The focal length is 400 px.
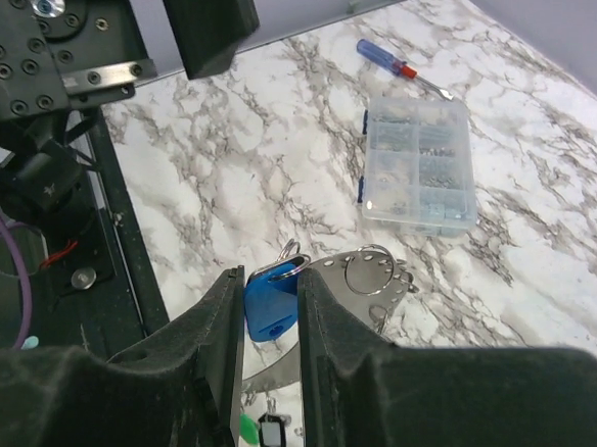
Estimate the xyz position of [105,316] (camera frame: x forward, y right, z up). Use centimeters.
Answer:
(46.1, -22.5, -10.9)

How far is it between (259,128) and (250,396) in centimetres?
38.1

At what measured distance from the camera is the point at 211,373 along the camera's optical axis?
81mm

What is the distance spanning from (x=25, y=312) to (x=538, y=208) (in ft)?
1.98

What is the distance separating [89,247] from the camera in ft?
1.65

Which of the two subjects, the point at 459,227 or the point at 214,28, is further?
the point at 459,227

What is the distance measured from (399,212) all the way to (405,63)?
302 mm

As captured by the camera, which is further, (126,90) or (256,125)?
(256,125)

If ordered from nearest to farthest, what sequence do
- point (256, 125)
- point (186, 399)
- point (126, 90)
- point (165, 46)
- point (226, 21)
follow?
point (186, 399) → point (226, 21) → point (126, 90) → point (256, 125) → point (165, 46)

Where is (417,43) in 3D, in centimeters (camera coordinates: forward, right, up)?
(70.7, 21.0, 31.8)

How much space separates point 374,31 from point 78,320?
66.7cm

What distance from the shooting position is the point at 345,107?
0.63m

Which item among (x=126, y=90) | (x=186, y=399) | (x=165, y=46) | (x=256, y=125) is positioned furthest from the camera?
(x=165, y=46)

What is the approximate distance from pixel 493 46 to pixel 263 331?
73.7 centimetres

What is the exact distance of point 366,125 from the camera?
0.56m

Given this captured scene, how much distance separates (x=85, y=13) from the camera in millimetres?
187

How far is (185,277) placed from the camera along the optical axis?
1.596 ft

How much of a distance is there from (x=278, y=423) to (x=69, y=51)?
0.36 metres

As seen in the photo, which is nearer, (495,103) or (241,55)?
(495,103)

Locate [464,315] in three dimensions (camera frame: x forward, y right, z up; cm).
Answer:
(45.4, 18.8, -10.5)

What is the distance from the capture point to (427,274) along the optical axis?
48.2 cm

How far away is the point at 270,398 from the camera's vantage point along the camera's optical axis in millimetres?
414

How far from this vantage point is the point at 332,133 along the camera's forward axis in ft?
1.97
